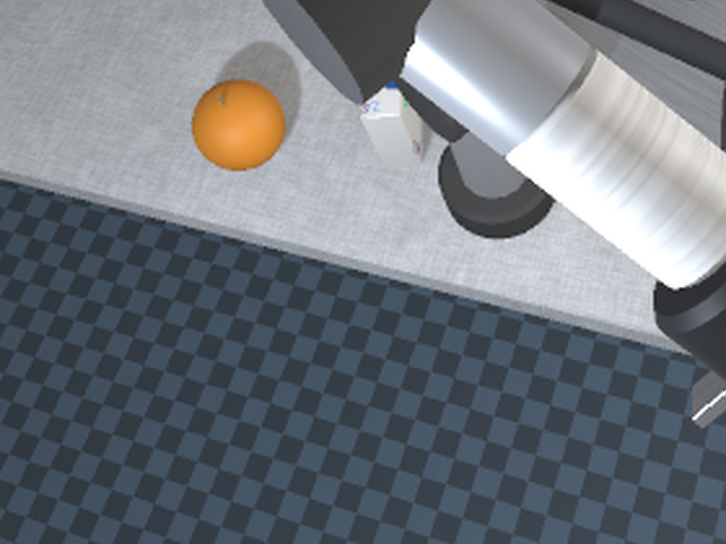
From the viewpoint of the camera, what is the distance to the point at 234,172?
0.82m

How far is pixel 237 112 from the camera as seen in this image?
77.0 centimetres

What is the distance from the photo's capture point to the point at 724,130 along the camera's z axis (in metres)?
0.61

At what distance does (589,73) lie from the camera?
1.098 feet

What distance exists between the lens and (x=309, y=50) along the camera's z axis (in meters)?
0.36
